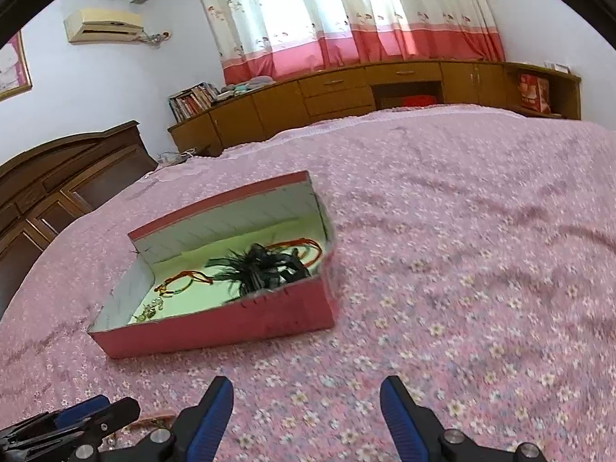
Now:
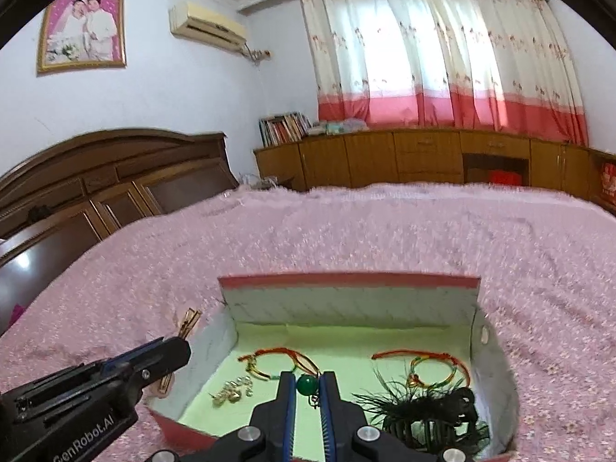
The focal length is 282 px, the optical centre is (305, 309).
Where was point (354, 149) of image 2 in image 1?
[263, 104]
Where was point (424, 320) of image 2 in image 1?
[278, 217]
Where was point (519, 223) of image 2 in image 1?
[395, 130]
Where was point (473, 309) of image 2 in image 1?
[313, 197]
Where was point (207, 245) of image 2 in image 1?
[130, 222]
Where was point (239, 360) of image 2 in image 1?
[155, 291]
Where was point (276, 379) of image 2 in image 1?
[177, 293]
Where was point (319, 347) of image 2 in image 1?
[208, 262]
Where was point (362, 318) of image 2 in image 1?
[232, 230]
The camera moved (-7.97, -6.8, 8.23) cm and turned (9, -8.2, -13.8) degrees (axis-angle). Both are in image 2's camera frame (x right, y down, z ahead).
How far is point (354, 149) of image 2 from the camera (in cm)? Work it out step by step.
Match in image 1: (263, 104)
Lens distortion: too large to triangulate
Depth by eye ≈ 185.3 cm
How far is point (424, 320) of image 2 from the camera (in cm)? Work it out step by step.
Match in image 1: (278, 217)
Lens distortion: too large to triangulate
Depth by eye ≈ 25.7 cm
